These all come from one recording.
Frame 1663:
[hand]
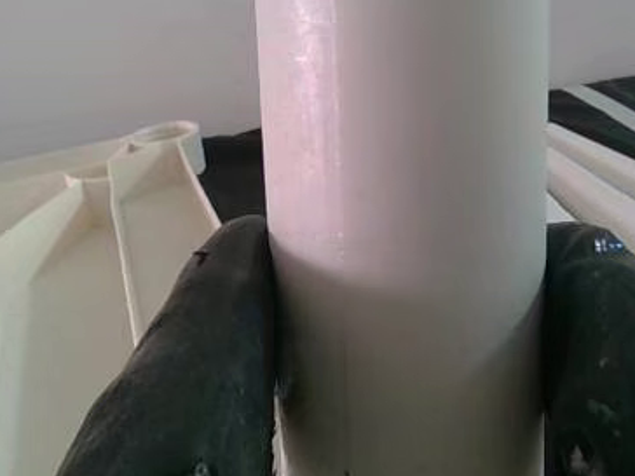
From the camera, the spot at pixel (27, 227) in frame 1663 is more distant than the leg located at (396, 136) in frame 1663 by 33.3 cm.
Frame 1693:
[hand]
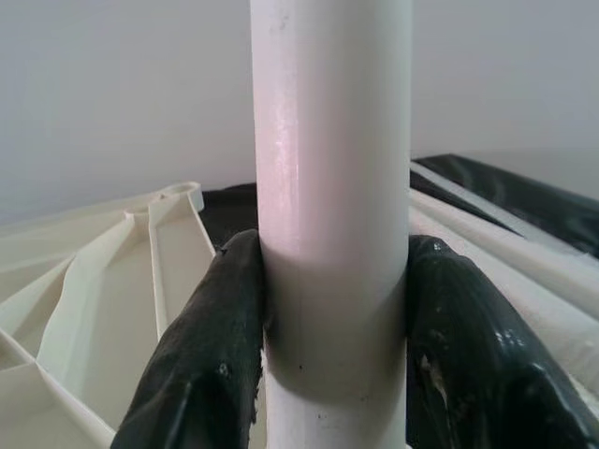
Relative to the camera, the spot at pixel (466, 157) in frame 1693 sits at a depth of 62.5 cm.
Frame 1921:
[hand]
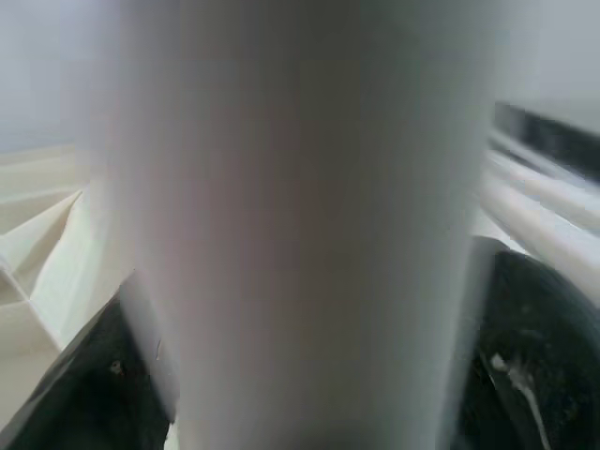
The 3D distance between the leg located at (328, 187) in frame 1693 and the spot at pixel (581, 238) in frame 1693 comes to 36.3 cm.
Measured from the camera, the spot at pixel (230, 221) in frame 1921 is 10.2 cm away.
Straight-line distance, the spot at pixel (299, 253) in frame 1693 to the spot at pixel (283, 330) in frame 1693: 1.8 cm.
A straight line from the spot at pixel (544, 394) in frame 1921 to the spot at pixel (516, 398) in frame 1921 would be 0.5 cm long.
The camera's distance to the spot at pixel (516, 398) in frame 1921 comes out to 6.9 cm.
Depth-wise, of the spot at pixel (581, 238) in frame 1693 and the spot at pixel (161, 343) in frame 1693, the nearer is the spot at pixel (161, 343) in frame 1693.
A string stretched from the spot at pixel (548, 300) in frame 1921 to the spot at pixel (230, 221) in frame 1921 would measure 7.4 cm.
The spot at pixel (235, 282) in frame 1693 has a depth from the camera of 7.0 cm.
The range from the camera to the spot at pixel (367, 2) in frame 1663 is 7.0 cm.
